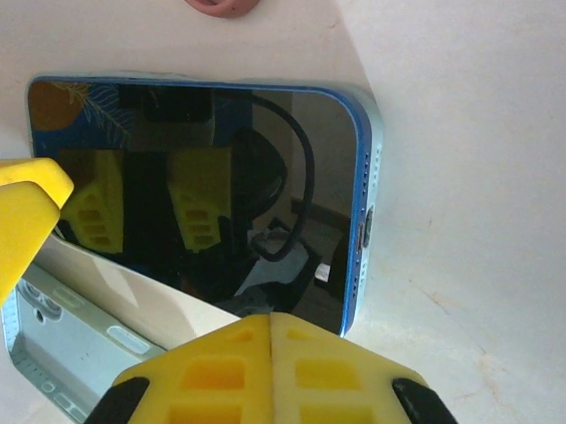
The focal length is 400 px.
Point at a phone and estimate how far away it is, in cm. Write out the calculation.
Pixel: (197, 194)
Edges: (195, 297), (206, 81)
Span in pixels = sqrt((206 - 195)^2 + (297 - 81)^2) = 216 px
Real span: about 7.5 cm
Depth = focal length * real span / span in pixels = 400 * 7.5 / 216 = 13.9 cm
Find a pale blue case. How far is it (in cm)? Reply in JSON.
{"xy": [55, 340], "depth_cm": 21.3}
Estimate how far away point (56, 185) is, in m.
0.153
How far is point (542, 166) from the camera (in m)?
0.088
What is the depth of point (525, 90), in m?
0.087
